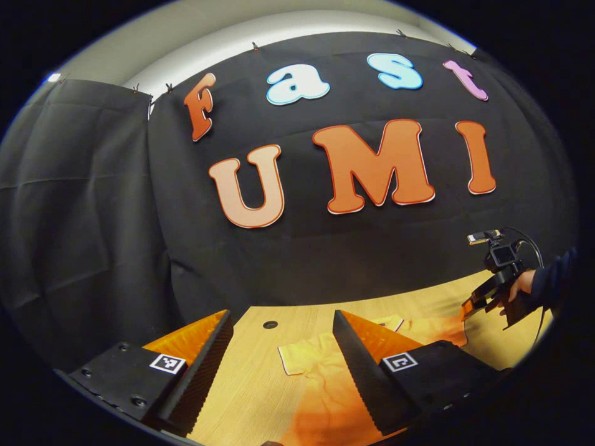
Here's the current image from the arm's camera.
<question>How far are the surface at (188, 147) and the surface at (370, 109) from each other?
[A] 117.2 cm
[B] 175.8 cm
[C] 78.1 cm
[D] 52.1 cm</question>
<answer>C</answer>
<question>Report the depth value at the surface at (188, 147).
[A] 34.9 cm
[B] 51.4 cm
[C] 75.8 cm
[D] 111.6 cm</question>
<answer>C</answer>
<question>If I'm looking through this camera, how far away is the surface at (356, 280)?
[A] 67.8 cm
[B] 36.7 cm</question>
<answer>A</answer>
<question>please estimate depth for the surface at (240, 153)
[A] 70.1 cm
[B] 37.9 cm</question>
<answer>A</answer>
